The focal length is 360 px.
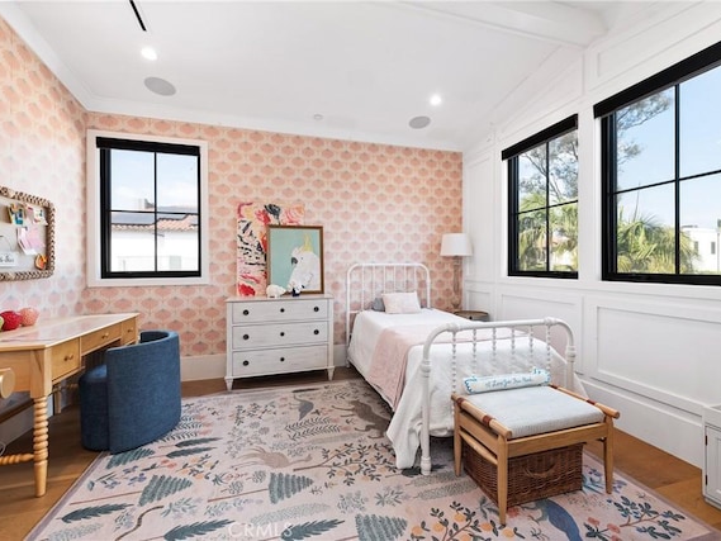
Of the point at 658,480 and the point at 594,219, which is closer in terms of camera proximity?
the point at 658,480

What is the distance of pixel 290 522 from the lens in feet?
5.55

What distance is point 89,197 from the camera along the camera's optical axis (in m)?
3.40

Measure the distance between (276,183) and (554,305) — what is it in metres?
3.05

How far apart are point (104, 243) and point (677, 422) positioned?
15.9 ft

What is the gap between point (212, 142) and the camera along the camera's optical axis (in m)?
3.74

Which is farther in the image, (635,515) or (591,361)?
(591,361)

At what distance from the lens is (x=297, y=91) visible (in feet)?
11.1

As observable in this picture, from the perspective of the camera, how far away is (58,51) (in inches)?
109

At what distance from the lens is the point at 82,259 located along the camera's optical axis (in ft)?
11.0

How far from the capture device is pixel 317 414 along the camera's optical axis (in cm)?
285

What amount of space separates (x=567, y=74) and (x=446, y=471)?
324cm

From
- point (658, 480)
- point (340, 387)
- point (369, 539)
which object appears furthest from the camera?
point (340, 387)

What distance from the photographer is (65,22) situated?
251cm

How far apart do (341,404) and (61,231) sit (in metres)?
2.76

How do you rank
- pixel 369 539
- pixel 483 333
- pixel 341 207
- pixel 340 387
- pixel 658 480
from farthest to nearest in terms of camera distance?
1. pixel 341 207
2. pixel 340 387
3. pixel 483 333
4. pixel 658 480
5. pixel 369 539

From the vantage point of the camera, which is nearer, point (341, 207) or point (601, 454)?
point (601, 454)

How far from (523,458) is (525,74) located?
3.10 meters

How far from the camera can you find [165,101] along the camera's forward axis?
350cm

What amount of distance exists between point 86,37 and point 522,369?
3942 mm

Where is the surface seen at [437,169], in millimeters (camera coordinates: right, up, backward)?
(985, 1286, -4499)

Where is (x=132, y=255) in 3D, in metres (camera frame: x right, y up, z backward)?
(-2.31, 0.15, -3.63)

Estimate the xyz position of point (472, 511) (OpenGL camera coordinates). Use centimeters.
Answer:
(55, -119, -175)
